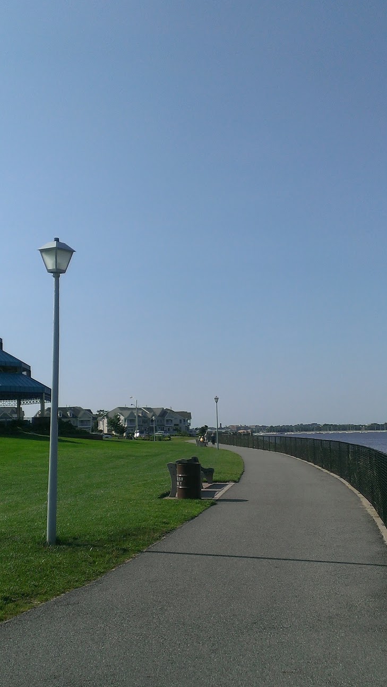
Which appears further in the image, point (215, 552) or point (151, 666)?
point (215, 552)

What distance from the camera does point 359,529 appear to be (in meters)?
12.5

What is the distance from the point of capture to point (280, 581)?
27.0 ft

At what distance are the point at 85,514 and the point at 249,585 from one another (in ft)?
21.7

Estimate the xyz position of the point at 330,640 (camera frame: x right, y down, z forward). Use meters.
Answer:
(1.27, 2.73, 5.99)

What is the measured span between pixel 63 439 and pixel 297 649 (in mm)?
58551

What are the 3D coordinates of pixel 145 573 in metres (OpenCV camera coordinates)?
(-0.63, 3.03, 8.58)

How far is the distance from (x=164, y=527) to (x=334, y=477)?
14.3 m

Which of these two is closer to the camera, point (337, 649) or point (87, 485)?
point (337, 649)

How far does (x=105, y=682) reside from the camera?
4954 mm

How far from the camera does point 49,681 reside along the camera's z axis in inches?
196

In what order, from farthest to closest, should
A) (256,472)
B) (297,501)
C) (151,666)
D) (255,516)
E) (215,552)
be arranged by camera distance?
1. (256,472)
2. (297,501)
3. (255,516)
4. (215,552)
5. (151,666)

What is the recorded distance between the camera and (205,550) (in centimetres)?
1021

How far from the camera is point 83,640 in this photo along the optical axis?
5.93 metres

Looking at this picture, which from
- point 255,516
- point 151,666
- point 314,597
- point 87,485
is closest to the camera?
point 151,666

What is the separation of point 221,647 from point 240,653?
0.22 metres

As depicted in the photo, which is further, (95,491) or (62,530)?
(95,491)

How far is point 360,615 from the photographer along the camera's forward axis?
6791mm

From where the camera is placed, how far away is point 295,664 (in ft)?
17.6

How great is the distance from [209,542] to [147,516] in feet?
9.22

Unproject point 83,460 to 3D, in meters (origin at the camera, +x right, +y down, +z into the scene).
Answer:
(-5.78, 6.19, 34.61)

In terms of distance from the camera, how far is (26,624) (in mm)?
6439

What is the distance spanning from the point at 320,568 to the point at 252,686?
432cm
